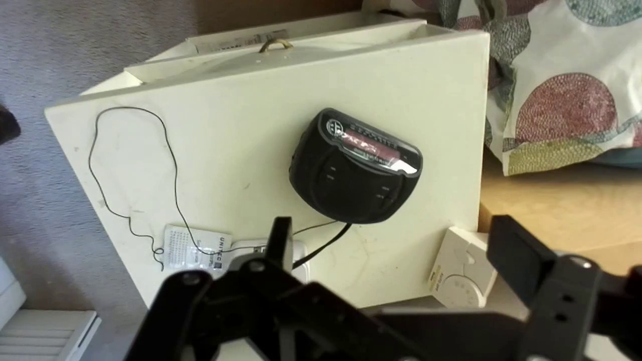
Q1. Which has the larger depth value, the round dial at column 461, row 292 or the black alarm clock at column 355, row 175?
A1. round dial

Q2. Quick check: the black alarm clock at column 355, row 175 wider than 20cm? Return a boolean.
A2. False

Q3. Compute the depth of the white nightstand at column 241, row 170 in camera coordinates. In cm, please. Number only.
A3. 41.8

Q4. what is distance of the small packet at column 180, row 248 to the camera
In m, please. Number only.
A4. 0.454

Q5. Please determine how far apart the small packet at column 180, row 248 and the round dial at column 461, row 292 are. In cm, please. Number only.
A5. 35.7

